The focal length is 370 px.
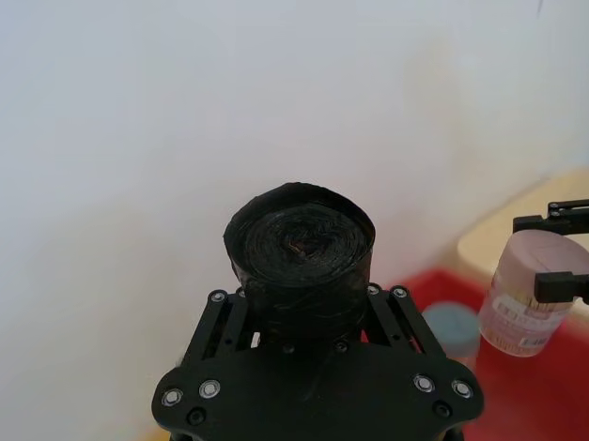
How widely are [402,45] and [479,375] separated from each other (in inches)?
12.80

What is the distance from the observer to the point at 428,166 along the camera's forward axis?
0.399 m

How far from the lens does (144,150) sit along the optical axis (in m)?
0.235

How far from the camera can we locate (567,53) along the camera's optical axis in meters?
0.485

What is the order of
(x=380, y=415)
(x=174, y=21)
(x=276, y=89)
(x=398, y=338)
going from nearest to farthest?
(x=380, y=415) → (x=398, y=338) → (x=174, y=21) → (x=276, y=89)

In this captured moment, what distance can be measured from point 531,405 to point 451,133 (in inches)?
10.81

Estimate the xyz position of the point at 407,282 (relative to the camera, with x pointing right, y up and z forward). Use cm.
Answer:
(12.6, -7.0, 41.2)

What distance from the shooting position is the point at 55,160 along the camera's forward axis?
8.20 inches

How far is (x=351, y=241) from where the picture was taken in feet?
0.422

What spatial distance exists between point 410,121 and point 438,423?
1.038 ft

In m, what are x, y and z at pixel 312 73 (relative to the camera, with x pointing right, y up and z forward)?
(0.014, 0.116, 0.290)

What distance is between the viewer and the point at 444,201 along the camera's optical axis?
434 mm

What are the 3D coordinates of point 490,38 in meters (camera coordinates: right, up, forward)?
(0.210, 0.196, 0.389)

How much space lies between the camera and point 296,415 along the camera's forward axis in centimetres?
10.6

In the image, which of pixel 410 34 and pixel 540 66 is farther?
pixel 540 66

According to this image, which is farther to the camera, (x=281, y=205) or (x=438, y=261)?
(x=438, y=261)

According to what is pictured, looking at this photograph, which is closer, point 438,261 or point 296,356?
point 296,356

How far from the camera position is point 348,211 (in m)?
0.138

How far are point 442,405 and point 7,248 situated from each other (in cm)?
22.8

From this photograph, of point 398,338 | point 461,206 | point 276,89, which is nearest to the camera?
point 398,338

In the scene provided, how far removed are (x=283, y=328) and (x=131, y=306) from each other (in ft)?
0.541

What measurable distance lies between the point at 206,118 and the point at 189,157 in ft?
0.095

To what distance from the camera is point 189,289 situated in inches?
11.01
